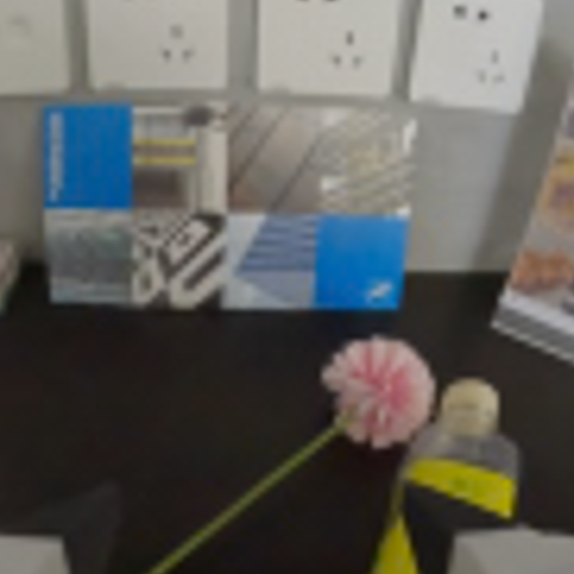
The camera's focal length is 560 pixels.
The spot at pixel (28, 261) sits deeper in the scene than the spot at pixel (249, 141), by 6 centimeters.
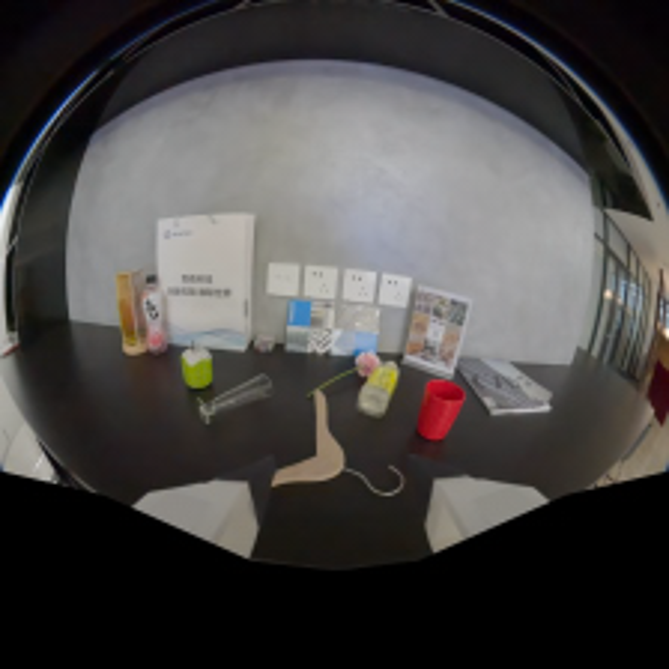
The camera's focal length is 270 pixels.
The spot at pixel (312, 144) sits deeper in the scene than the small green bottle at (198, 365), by 10 centimeters.
